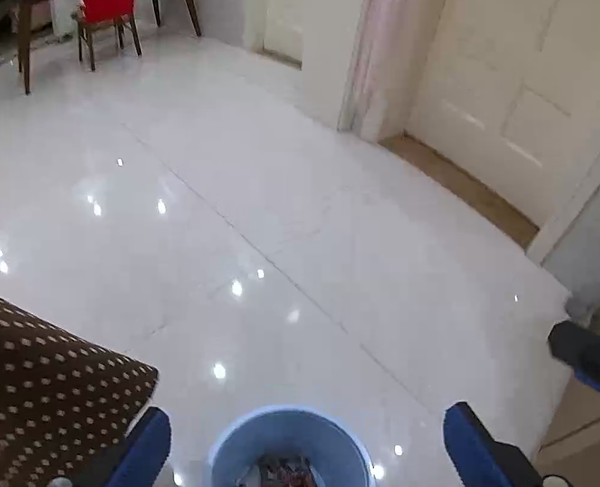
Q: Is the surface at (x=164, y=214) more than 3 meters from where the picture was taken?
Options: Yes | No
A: No
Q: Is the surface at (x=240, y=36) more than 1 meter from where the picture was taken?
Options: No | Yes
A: Yes
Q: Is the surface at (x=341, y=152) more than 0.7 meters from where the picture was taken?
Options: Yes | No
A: Yes
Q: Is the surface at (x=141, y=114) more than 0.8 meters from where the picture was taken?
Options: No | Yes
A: Yes
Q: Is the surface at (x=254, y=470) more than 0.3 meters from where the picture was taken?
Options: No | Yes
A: Yes
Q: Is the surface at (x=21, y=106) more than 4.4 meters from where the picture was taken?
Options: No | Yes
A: No
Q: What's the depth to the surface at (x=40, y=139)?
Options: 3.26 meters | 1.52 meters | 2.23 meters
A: 1.52 meters
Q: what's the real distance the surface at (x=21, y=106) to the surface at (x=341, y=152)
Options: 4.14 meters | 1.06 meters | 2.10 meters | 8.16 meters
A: 2.10 meters
